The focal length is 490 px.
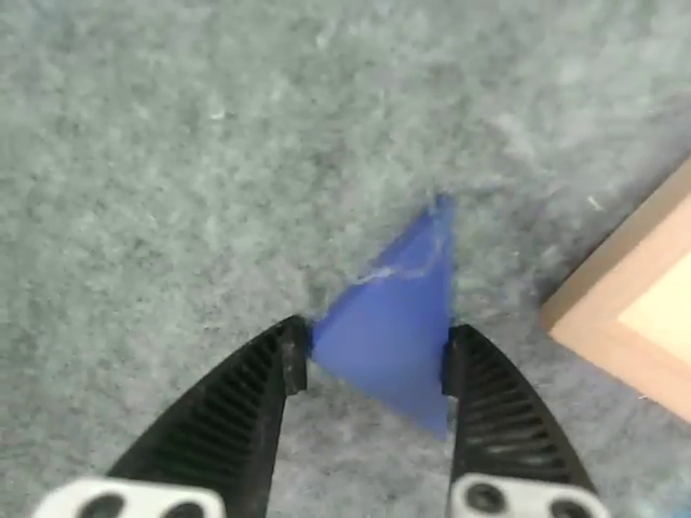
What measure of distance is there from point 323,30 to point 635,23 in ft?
0.19

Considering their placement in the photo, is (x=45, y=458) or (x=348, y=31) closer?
(x=348, y=31)

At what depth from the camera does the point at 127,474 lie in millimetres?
77

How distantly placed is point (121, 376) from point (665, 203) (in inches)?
5.44

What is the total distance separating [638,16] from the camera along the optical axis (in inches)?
3.50

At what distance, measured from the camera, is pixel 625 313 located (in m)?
0.12

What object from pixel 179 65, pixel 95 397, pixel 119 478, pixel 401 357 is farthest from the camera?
pixel 95 397

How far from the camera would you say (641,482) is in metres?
0.15

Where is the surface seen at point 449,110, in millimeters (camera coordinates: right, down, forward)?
(22, -29, 98)

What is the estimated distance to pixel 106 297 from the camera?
0.12 m

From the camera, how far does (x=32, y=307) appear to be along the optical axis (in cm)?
12.6

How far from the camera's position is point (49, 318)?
0.13 m

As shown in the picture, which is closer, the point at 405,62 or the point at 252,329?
the point at 405,62

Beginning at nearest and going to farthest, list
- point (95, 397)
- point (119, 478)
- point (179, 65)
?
point (119, 478) < point (179, 65) < point (95, 397)

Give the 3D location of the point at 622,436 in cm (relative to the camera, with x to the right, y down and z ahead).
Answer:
(8.0, 5.2, 13.9)

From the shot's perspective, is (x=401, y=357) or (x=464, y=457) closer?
(x=464, y=457)

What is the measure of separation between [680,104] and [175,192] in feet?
0.34

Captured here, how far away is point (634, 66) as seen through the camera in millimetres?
93

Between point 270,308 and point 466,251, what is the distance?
0.05m

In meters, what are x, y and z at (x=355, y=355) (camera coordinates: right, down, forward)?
(0.004, 0.025, 0.119)

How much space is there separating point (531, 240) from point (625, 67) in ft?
0.13

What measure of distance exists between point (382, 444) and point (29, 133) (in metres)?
0.12

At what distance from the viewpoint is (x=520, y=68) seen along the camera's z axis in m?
0.09
